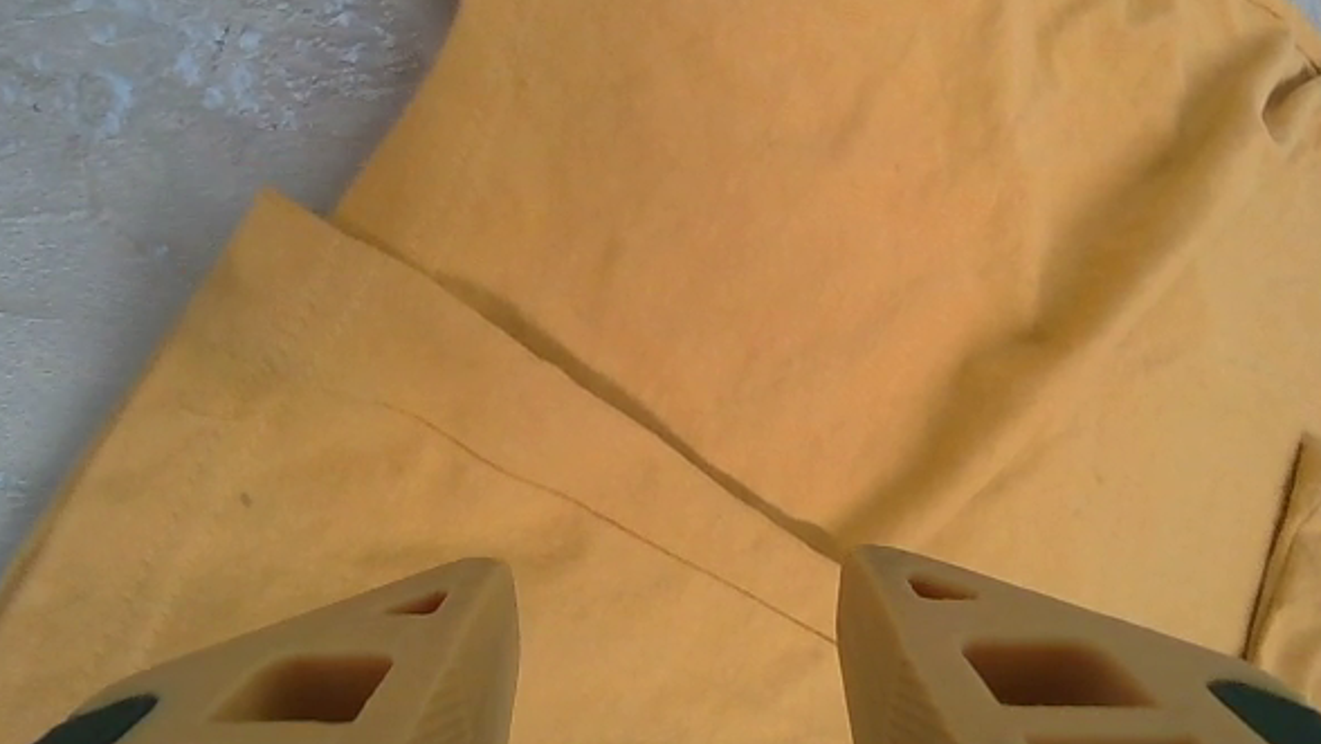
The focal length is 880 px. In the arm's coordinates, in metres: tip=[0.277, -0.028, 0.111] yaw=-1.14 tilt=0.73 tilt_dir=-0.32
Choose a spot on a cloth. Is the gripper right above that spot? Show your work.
Cloth: pixel (852, 140)
Spot straight below the gripper: (419, 458)
Gap right in the picture ≈ 0.113 m
Gap up in the picture ≈ 0.075 m
Picture right, in the arm's axes = (cos(yaw), sin(yaw)) = (cos(-1.14), sin(-1.14)) = (0.418, -0.909)
Picture up, in the arm's axes = (-sin(yaw), cos(yaw)) = (0.909, 0.418)
Move = gap right · picture right + gap up · picture up = 0.113 · (0.418, -0.909) + 0.075 · (0.909, 0.418) = (0.115, -0.071) m
Goal = tip + move = (0.277, -0.028) + (0.115, -0.071) = (0.392, -0.099) m
Length of the move = √(0.115² + (-0.071)²) = 0.135 m
Lined up (within 0.02 m)? 0.135 ≥ 0.02, so no
